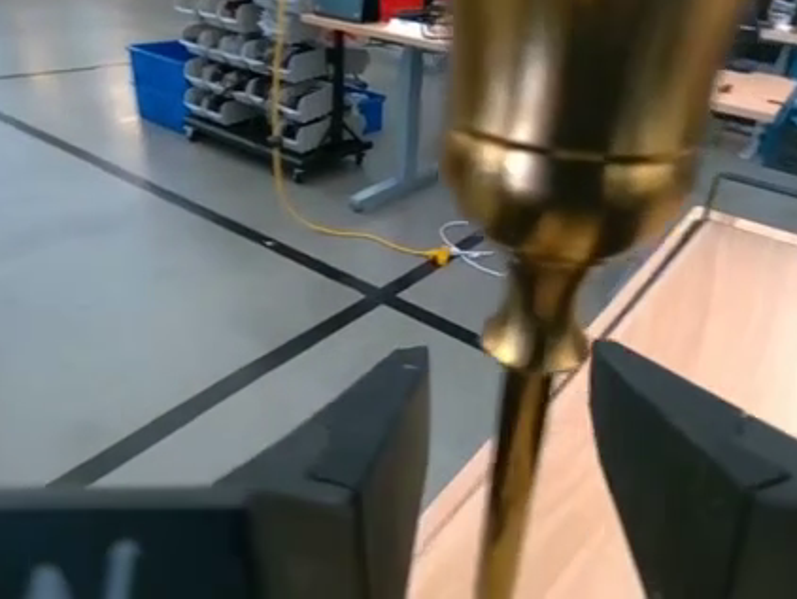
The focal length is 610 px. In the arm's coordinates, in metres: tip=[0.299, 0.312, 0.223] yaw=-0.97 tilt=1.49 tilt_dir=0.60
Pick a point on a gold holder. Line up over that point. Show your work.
Gold holder: pixel (593, 0)
Where the gripper would land: below the picture
Offset right in the picture ≈ 0.000 m
Offset up in the picture ≈ -0.021 m (measured parallel to the ground, though from here the point appears above the landing spot)
Picture right, in the arm's axes = (cos(yaw), sin(yaw)) = (cos(-0.97), sin(-0.97)) = (0.565, -0.825)
Picture up, in the arm's axes = (-sin(yaw), cos(yaw)) = (0.825, 0.565)
Move = offset right × picture right + offset up × picture up = 0.000 × (0.565, -0.825) + (-0.021) × (0.825, 0.565) = (-0.017, -0.012) m
New position = tip + move = (0.299, 0.312) + (-0.017, -0.012) = (0.282, 0.300) m
Distance to move = √((-0.017)² + (-0.012)²) = 0.021 m
Lined up to begin with (within 0.02 m)? 0.021 ≥ 0.02, so no
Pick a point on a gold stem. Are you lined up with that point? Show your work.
Gold stem: pixel (525, 384)
Where the gripper would land: below the picture
Offset right in the picture ≈ -0.001 m
Offset up in the picture ≈ -0.015 m (measured parallel to the ground, though from here the point appears above the landing spot)
Picture right, in the arm's axes = (cos(yaw), sin(yaw)) = (cos(-0.97), sin(-0.97)) = (0.565, -0.825)
Picture up, in the arm's axes = (-sin(yaw), cos(yaw)) = (0.825, 0.565)
Move = offset right × picture right + offset up × picture up = -0.001 × (0.565, -0.825) + (-0.015) × (0.825, 0.565) = (-0.013, -0.008) m
New position = tip + move = (0.299, 0.312) + (-0.013, -0.008) = (0.286, 0.304) m
Distance to move = √((-0.013)² + (-0.008)²) = 0.015 m
Lined up (within 0.02 m)? 0.015 < 0.02, so yes
